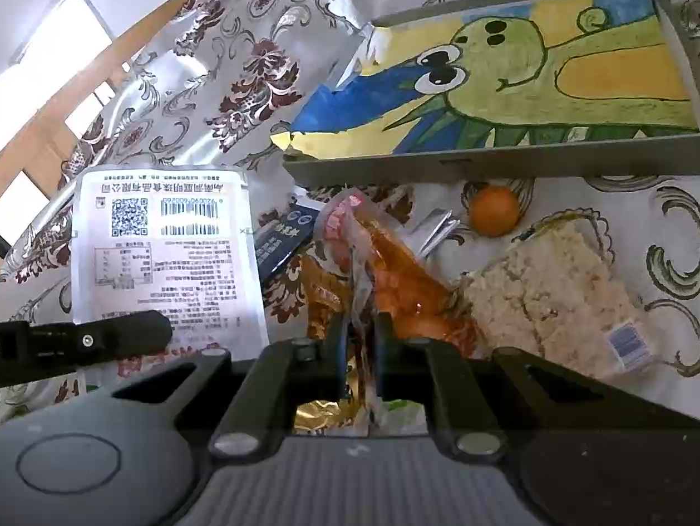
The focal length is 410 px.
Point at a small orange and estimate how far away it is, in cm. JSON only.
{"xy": [493, 210], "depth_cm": 25.8}
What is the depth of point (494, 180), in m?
0.285
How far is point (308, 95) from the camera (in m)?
0.503
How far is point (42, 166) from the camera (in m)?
0.566
